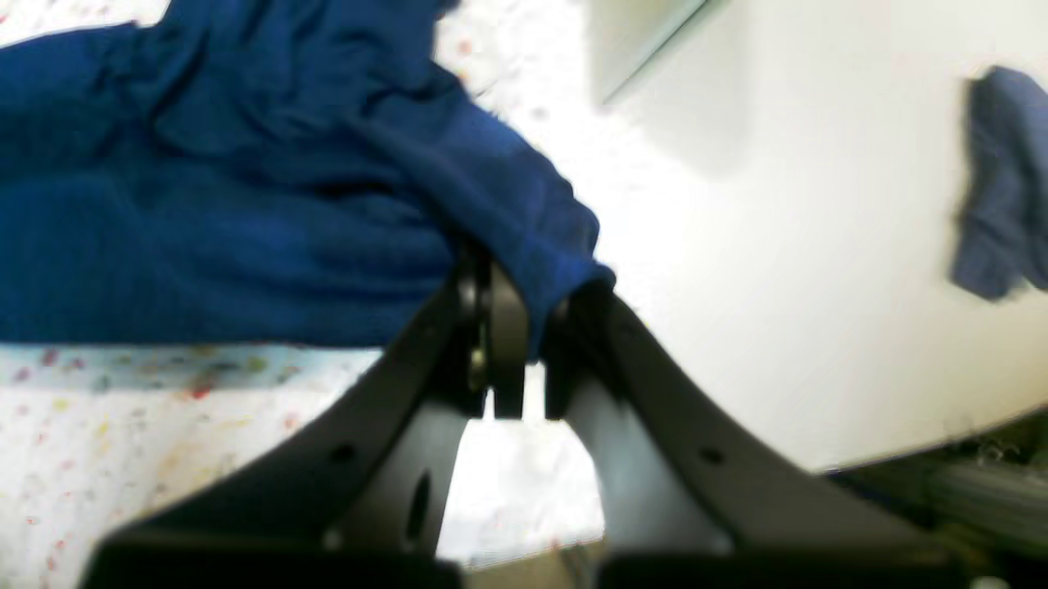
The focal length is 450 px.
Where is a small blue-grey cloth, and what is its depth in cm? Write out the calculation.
Position in the image: (1000, 182)
Edges: (998, 66), (998, 299)
Apparent span = 299 - 66 = 233 px
True span ≈ 28.9 cm
Depth = focal length · true span / apparent span = 450 · 28.9 / 233 = 55.8 cm
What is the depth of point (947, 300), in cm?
54.3
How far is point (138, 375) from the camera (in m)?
0.324
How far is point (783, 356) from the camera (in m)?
0.477
